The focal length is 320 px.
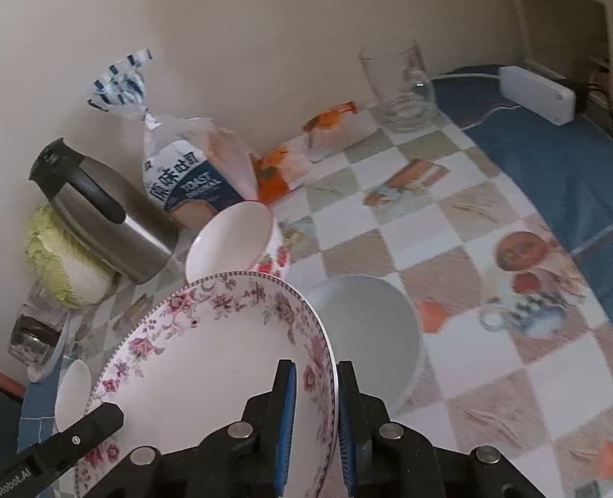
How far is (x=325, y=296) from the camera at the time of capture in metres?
0.24

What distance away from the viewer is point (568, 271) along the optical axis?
7.83 inches

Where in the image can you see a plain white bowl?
(372,329)

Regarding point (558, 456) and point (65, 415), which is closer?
point (558, 456)

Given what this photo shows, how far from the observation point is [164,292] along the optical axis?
43.1cm

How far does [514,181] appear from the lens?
0.896 feet

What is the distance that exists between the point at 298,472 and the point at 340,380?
0.05m

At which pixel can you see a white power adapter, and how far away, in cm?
(538, 94), 29.5 cm

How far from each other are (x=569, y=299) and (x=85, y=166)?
58.2 cm

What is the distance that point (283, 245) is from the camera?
322mm

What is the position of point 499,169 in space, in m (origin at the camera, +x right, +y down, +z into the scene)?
(0.206, -0.092, 0.290)

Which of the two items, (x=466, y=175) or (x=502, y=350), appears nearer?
(x=502, y=350)

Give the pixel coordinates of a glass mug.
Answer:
(400, 86)

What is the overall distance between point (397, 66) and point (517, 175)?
0.621 ft

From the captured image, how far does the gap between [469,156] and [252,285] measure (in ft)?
0.96

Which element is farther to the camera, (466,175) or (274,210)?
(274,210)

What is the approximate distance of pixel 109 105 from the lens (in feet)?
1.15

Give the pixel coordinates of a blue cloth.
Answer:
(589, 189)

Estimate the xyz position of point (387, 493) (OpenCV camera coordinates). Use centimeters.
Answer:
(2.0, 5.8, 5.8)

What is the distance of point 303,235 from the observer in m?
0.36

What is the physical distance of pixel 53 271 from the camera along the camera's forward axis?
0.42 m
